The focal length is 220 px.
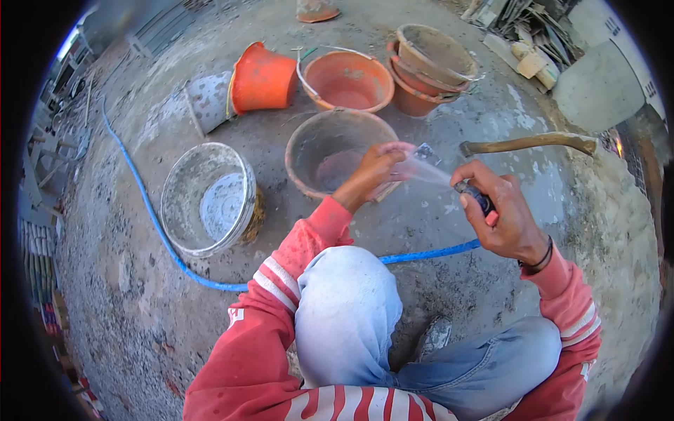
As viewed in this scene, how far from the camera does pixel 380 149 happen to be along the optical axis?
1.222 feet

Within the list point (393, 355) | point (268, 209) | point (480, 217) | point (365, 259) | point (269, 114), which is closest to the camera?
point (480, 217)

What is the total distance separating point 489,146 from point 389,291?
2.061 ft

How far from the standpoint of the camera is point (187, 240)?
491 millimetres

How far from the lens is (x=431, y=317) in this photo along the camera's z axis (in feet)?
1.929

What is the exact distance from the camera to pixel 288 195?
698mm

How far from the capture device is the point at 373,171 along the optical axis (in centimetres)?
34.5

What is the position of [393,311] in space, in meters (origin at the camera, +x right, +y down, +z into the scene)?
(0.052, 0.115, 0.230)

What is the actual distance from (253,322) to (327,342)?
0.329ft

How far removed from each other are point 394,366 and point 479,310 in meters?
0.359

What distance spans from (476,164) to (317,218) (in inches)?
9.33

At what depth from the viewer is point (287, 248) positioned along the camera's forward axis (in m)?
0.322

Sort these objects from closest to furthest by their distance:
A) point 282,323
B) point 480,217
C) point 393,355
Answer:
point 480,217, point 282,323, point 393,355

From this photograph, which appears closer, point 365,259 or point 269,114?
point 365,259

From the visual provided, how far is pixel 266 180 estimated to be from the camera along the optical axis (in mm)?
706

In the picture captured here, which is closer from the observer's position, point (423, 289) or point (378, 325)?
point (378, 325)

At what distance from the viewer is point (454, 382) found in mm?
231

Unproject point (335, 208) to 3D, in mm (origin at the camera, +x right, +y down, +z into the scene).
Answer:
(-20, -7, 331)

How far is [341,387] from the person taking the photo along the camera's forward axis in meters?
0.219

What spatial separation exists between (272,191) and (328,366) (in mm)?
593

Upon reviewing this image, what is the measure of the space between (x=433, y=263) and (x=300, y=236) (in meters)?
0.495

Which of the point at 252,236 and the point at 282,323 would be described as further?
the point at 252,236

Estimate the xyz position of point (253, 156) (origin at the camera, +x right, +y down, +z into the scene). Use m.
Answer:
(-0.350, -0.208, 0.718)
